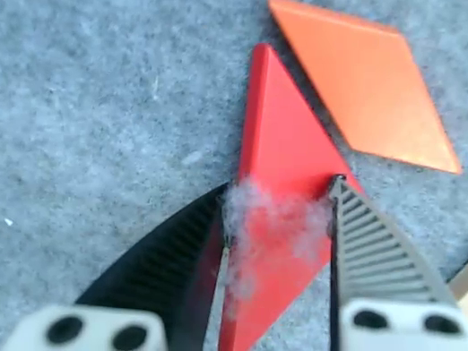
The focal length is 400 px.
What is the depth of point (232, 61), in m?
0.104
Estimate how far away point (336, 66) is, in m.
0.103
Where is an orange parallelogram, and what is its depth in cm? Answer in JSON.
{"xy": [362, 86], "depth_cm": 10.6}
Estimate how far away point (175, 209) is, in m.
0.130
